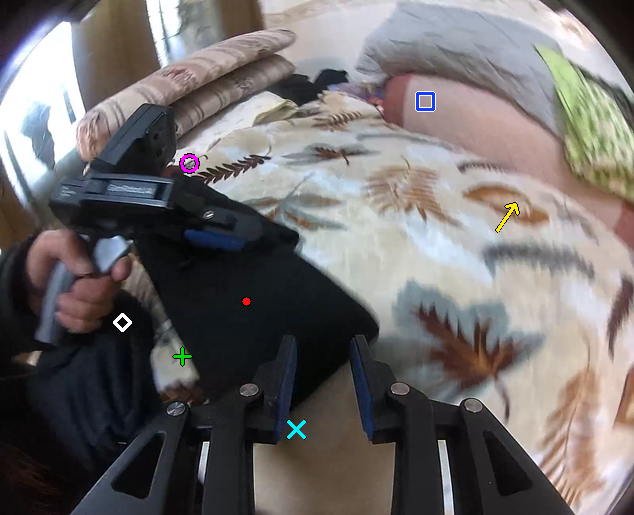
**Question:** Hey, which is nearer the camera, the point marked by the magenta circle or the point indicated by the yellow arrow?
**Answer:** Of the point marked by the magenta circle and the point indicated by the yellow arrow, the shallower in depth is the point indicated by the yellow arrow.

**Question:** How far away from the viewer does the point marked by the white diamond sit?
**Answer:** The picture puts the point marked by the white diamond at a depth of 19.6 centimetres.

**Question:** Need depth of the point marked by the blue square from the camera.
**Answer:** The camera is separated from the point marked by the blue square by 45.0 centimetres.

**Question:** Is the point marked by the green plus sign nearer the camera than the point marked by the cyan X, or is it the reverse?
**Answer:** From the camera's viewpoint, the closer of the point marked by the green plus sign and the point marked by the cyan X is the point marked by the cyan X.

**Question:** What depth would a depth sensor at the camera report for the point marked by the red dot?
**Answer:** The point marked by the red dot lies at roughly 18.7 centimetres from the camera.

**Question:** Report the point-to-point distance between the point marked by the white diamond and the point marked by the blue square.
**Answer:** As the crow flies, the point marked by the white diamond to the point marked by the blue square is 73.2 centimetres.

